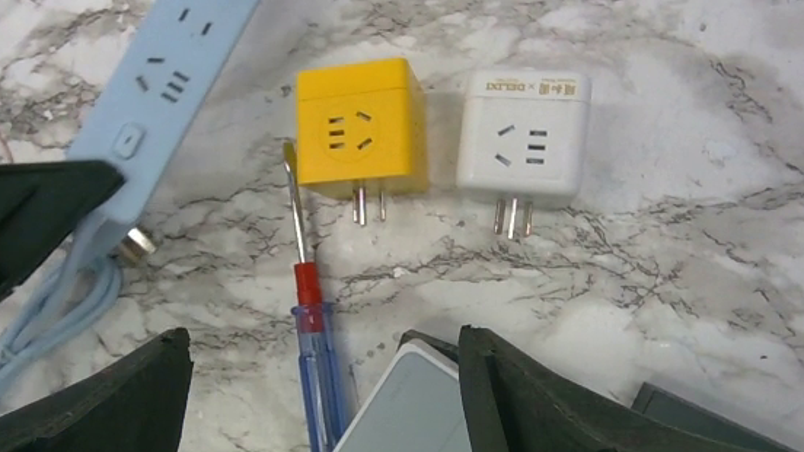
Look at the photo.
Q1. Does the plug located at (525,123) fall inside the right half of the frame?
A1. yes

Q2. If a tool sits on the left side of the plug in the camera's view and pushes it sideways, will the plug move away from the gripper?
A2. yes

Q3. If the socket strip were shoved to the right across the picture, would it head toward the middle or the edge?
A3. the middle

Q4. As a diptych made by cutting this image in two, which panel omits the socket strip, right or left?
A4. right

